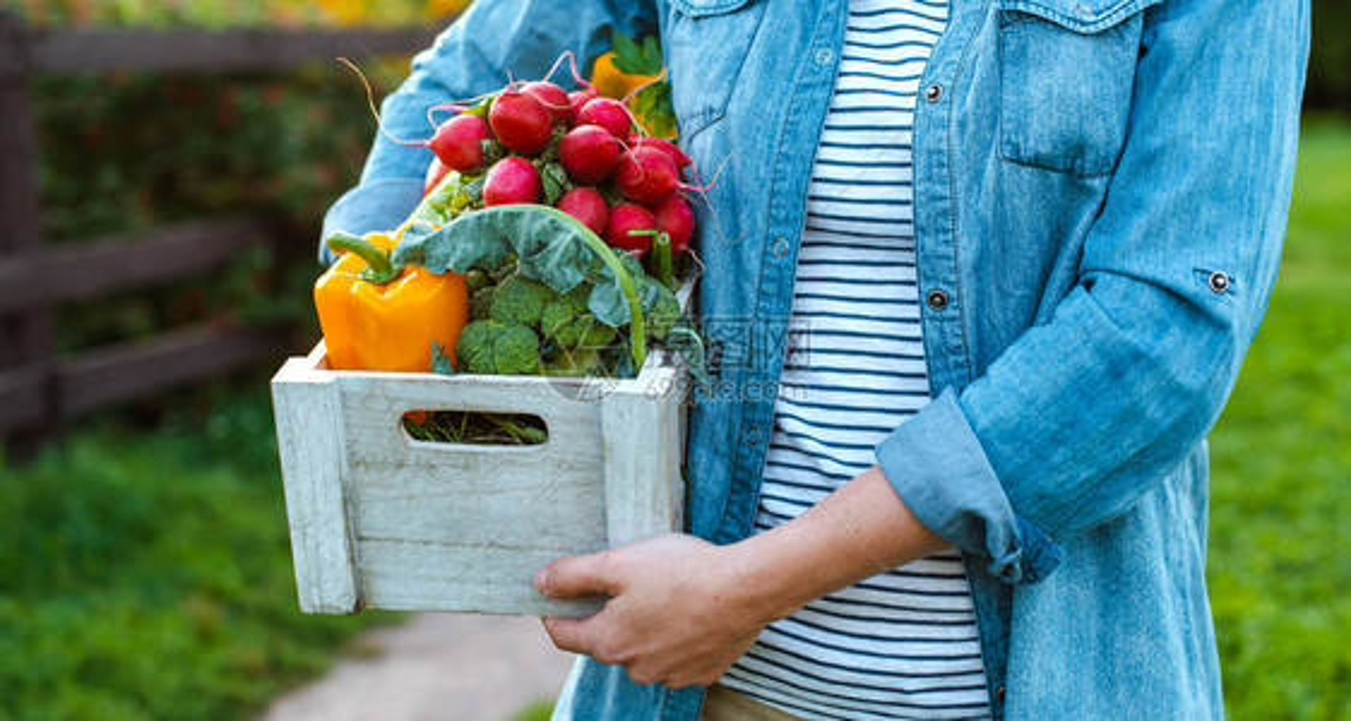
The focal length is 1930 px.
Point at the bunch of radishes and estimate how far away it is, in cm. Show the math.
Position in the image: (566, 164)
Opposite edges: (438, 126), (688, 200)
Apparent size = sqrt((688 - 438)^2 + (200 - 126)^2) = 261 px
True size: about 16.4 cm
Distance from the camera = focal length * true size / apparent size = 1930 * 16.4 / 261 = 121.3 cm
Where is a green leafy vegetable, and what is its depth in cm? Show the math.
Position in the image: (539, 258)
Opposite edges: (414, 224), (650, 294)
Apparent size = sqrt((650 - 414)^2 + (294 - 224)^2) = 246 px
True size: about 14.7 cm
Distance from the camera = focal length * true size / apparent size = 1930 * 14.7 / 246 = 115.3 cm
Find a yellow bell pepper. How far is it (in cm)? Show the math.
Position in the image: (388, 308)
Opposite edges: (318, 282), (457, 335)
Apparent size = sqrt((457 - 318)^2 + (335 - 282)^2) = 149 px
True size: about 8.9 cm
Distance from the camera = focal length * true size / apparent size = 1930 * 8.9 / 149 = 115.3 cm
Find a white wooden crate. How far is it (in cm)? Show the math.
Position in the image: (465, 493)
Opposite edges: (287, 498), (676, 469)
Apparent size = sqrt((676 - 287)^2 + (498 - 469)^2) = 390 px
True size: about 23.2 cm
Distance from the camera = focal length * true size / apparent size = 1930 * 23.2 / 390 = 114.8 cm
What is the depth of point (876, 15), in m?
1.174
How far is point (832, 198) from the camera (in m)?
1.162
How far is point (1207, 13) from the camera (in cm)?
106.3
